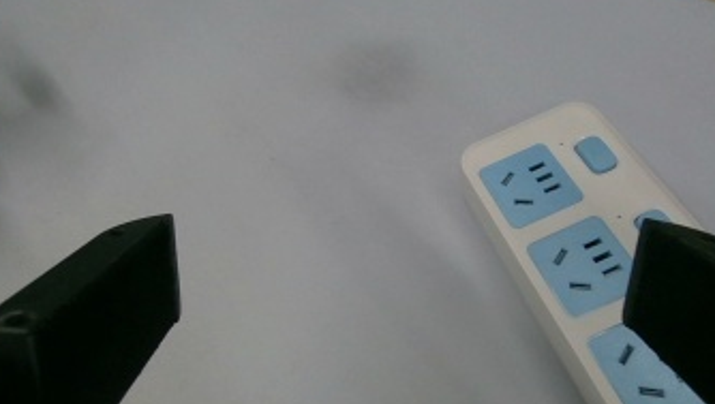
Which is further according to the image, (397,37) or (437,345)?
(397,37)

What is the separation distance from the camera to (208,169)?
28.7cm

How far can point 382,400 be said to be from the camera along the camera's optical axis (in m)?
0.206

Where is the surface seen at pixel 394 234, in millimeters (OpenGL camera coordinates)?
(19, -16, -241)

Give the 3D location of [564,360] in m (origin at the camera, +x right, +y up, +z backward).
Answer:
(0.082, -0.063, -0.187)

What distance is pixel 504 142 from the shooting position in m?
0.221

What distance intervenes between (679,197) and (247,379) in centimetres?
22.3

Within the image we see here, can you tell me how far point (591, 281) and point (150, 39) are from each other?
1.143ft

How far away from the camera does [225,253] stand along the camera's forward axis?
25.7 centimetres

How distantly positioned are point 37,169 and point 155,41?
12.8cm

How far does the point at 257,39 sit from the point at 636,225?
26.7 centimetres

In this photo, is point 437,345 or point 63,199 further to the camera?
point 63,199

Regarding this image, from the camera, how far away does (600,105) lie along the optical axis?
251 millimetres

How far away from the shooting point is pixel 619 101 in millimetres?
250

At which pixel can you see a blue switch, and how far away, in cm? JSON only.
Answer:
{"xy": [596, 154], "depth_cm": 20.6}

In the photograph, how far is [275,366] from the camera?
8.77 inches

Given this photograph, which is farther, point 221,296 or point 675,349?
point 221,296

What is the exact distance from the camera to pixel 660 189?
0.195 metres
